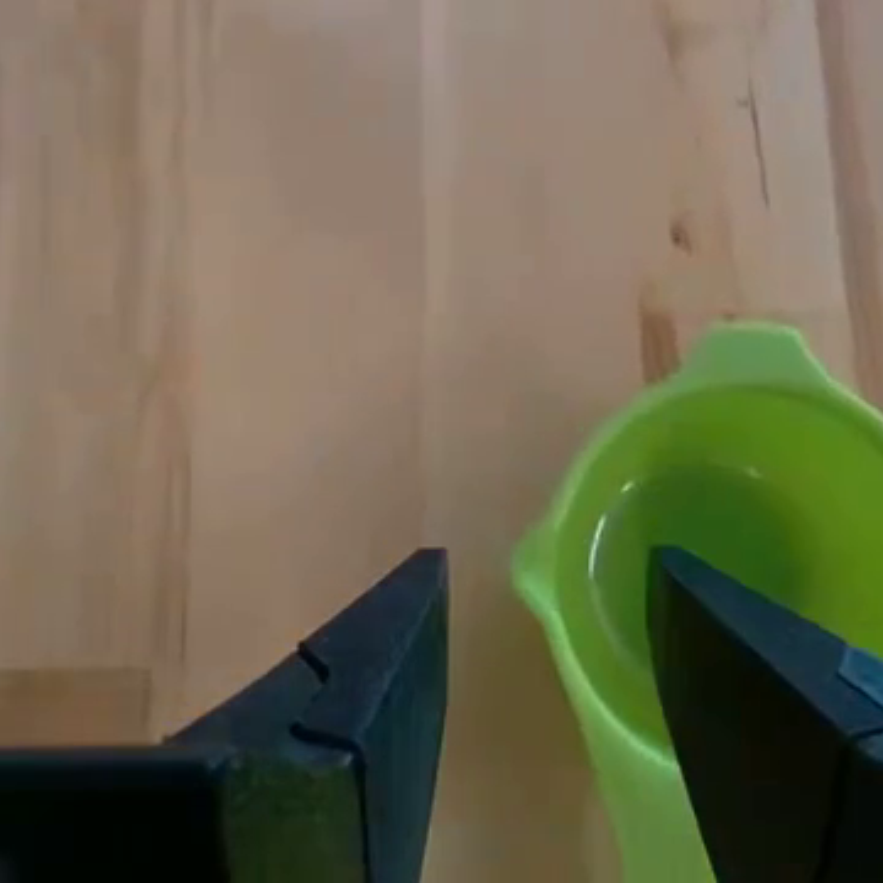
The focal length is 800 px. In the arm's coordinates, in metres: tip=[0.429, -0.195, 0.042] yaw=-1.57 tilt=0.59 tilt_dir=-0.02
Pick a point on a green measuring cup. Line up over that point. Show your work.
Green measuring cup: pixel (751, 469)
Where the gripper would land: (548, 585)
Offset right in the image ≈ 0.038 m
Offset up in the image ≈ 0.021 m
Image right, in the arm's axes = (cos(yaw), sin(yaw)) = (cos(-1.57), sin(-1.57)) = (0.001, -1.000)
Image up, in the arm's axes = (-sin(yaw), cos(yaw)) = (1.000, 0.001)
Move = offset right × image right + offset up × image up = 0.038 × (0.001, -1.000) + 0.021 × (1.000, 0.001) = (0.021, -0.038) m
Target = tip + move = (0.429, -0.195) + (0.021, -0.038) = (0.450, -0.233) m
Distance to move = √(0.021² + (-0.038)²) = 0.043 m
Lined up before moving (within 0.02 m)? 0.043 ≥ 0.02, so no
